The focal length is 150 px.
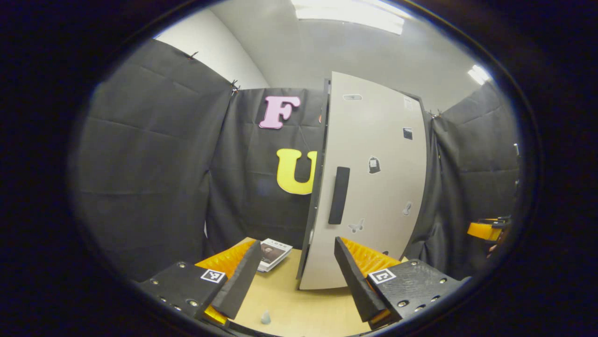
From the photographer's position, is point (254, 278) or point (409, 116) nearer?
point (409, 116)

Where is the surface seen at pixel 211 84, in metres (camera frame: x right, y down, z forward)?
(-0.737, -0.837, 0.909)

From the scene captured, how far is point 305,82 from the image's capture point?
2447mm

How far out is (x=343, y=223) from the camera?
41.5cm

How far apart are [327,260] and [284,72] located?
123.01 inches

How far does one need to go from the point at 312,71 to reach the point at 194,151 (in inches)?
96.34

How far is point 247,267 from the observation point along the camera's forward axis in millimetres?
93

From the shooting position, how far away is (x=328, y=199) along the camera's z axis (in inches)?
16.74

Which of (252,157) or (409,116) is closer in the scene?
(409,116)

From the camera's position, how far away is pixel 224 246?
92.7 centimetres

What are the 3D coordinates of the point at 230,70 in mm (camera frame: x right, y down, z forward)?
(-984, -1669, 1541)

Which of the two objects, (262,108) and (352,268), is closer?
(352,268)

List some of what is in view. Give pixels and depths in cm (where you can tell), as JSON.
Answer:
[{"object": "tall cabinet", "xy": [373, 187], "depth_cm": 40.9}, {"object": "pale wood counter", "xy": [299, 309]}, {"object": "dark handle", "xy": [339, 195], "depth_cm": 41.4}, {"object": "booklet", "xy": [273, 253], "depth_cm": 64.0}]

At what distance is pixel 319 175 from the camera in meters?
0.44

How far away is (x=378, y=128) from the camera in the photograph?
0.42 meters

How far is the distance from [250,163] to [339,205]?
0.76m

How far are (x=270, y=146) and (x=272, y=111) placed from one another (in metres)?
0.34

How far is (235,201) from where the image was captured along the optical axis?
0.96 meters
